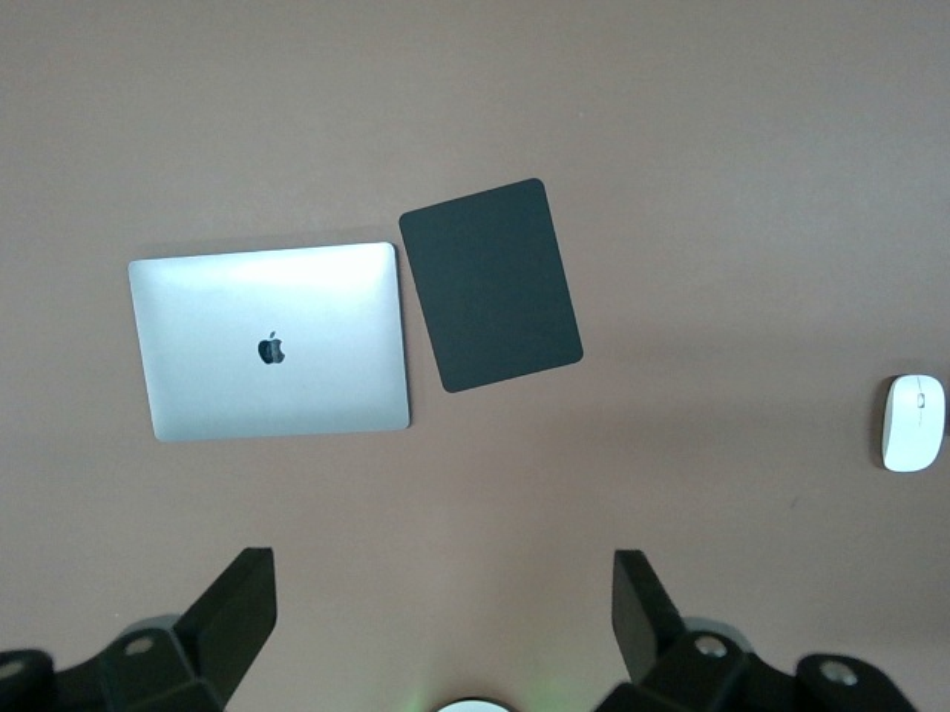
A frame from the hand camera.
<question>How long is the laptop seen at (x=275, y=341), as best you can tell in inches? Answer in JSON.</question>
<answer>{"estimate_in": 12.0}</answer>
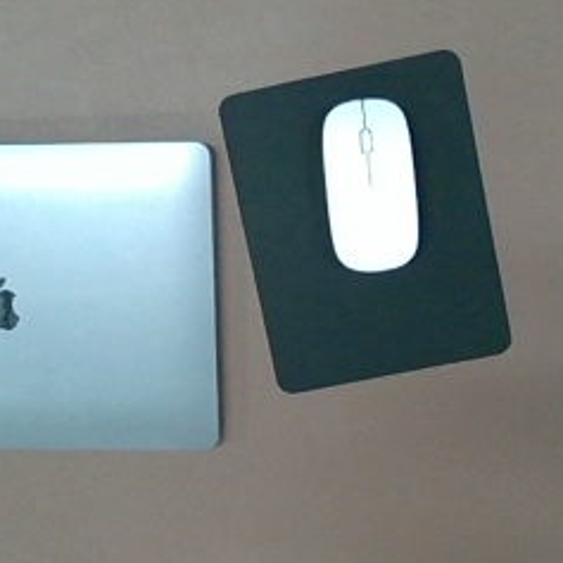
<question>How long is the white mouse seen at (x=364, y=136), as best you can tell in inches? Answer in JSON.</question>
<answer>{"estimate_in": 4.4}</answer>
